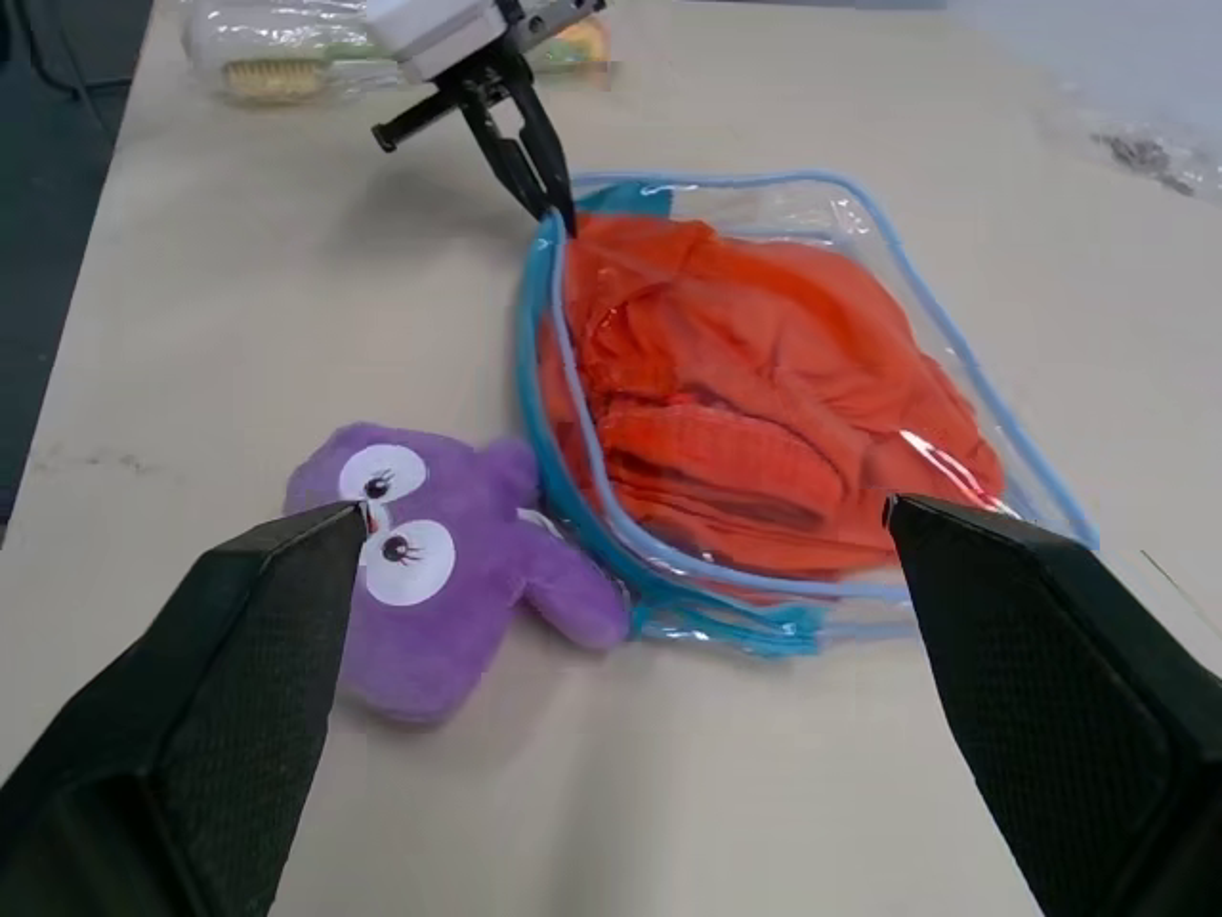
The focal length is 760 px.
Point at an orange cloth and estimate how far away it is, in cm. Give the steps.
Location: (757, 373)
Edges: (578, 366), (993, 453)
Size in pixels = √((993 − 578)² + (453 − 366)²) = 424 px
Actual size ≈ 17.6 cm
Depth = focal length × actual size / size in pixels = 760 × 17.6 / 424 = 31.5 cm
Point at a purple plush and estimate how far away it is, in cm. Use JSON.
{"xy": [455, 549], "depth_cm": 20.9}
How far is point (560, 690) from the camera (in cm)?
23.8
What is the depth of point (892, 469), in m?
0.286
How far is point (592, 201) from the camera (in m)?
0.373
